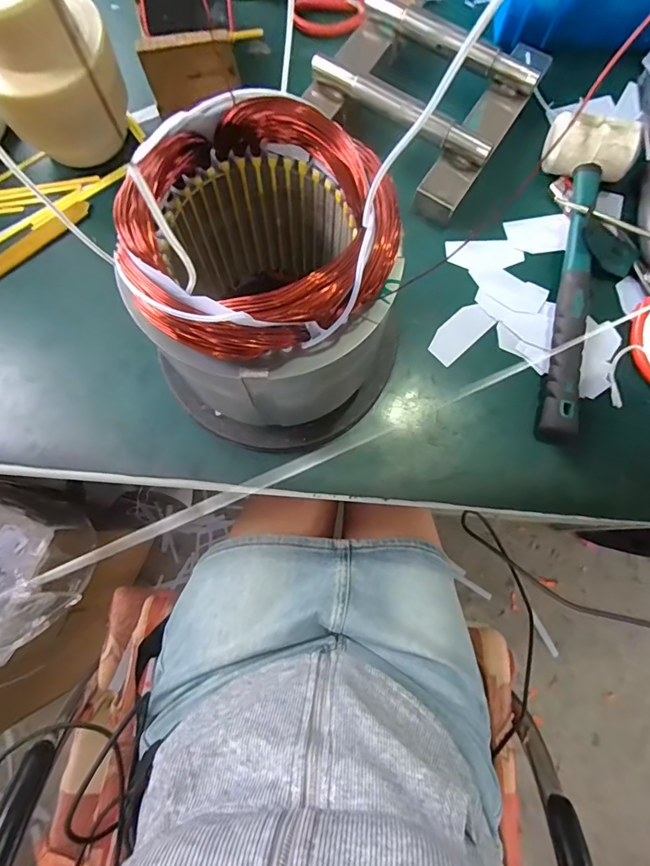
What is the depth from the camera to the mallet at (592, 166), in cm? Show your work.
Edges: (609, 118), (539, 439)
Physical size across the view ~ 27.8 cm
Apparent size = sqrt((609 - 539)**2 + (439 - 118)**2) = 329 px
Focal length ~ 450 px
Distance = focal length * physical size / apparent size = 450 * 27.8 / 329 = 38.0 cm
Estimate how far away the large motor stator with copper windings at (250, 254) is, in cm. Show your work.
Edges: (256, 88), (256, 449)
Physical size across the view ~ 23.7 cm
Apparent size = 449 - 88 = 361 px
Distance = focal length * physical size / apparent size = 450 * 23.7 / 361 = 29.5 cm
